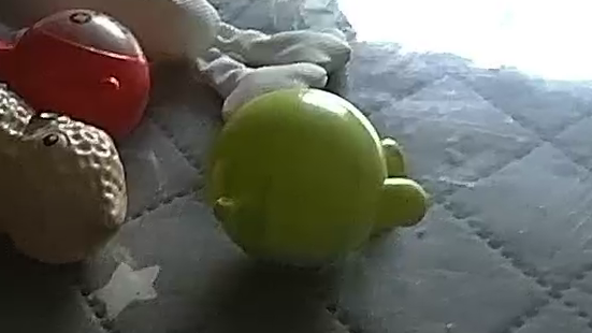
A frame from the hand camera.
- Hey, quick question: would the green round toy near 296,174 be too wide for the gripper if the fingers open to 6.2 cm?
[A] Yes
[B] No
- B
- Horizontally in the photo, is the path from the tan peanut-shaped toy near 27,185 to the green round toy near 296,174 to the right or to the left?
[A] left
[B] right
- B
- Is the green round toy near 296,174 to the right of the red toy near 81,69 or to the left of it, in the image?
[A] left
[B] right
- B
